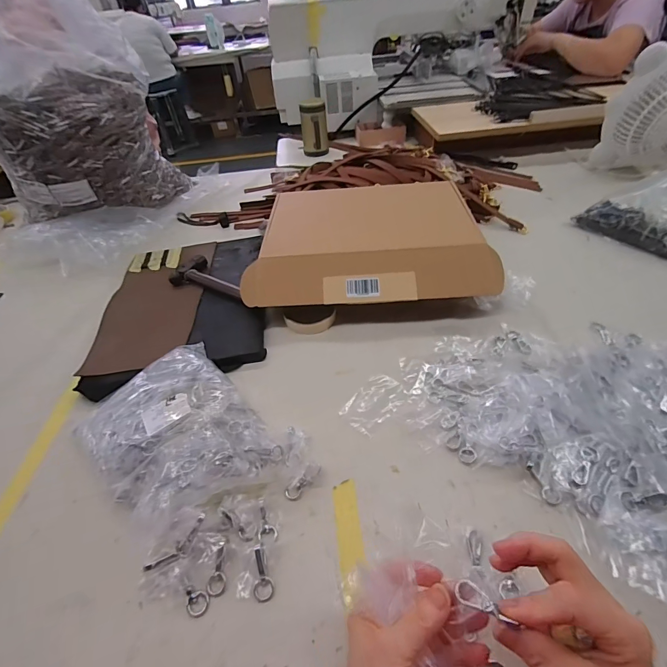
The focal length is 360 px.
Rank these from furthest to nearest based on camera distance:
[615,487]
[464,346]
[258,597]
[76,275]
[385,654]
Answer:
[76,275], [464,346], [615,487], [258,597], [385,654]

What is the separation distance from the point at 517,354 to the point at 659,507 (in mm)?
212

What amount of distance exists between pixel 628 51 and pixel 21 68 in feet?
5.961

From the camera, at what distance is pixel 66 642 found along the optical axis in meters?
0.313

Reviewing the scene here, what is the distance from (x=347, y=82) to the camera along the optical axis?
1224 millimetres

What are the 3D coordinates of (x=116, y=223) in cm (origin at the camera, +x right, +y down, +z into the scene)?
(-47.9, -24.2, 80.0)

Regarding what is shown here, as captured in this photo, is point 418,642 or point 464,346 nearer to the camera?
point 418,642

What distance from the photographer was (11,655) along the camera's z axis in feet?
1.012

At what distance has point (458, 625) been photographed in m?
0.243

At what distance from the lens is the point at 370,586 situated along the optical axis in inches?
10.13

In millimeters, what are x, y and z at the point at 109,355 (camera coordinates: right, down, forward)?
(-345, 34, 559)

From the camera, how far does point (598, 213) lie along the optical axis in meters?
0.742

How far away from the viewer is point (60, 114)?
69.2 cm

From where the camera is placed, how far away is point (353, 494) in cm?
38.4

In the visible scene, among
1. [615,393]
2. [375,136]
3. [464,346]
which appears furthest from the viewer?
[375,136]

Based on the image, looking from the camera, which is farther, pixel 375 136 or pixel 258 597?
pixel 375 136

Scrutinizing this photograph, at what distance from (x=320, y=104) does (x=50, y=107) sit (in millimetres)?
728

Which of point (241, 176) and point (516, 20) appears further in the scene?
point (516, 20)

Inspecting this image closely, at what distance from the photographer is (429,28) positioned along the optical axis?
136.4 centimetres

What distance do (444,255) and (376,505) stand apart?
1.225 feet

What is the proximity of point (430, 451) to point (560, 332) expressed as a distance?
11.13 inches

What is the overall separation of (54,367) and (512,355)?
0.687m

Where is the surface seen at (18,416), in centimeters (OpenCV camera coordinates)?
(-43.4, 11.4, 50.0)
